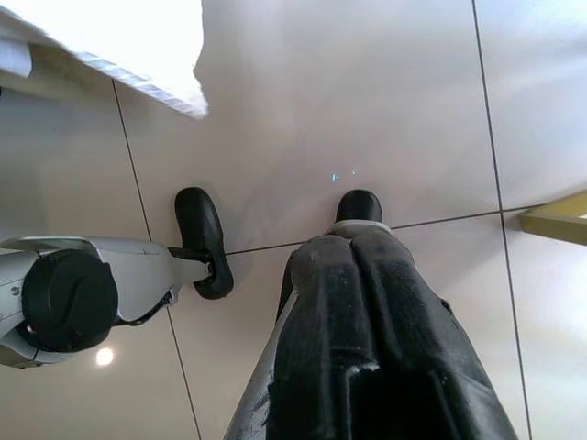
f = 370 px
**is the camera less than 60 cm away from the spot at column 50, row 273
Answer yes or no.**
Yes

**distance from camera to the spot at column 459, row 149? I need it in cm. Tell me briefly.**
Close to 54.0 cm.

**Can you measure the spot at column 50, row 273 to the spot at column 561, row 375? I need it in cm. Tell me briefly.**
That's roughly 68.4 cm.

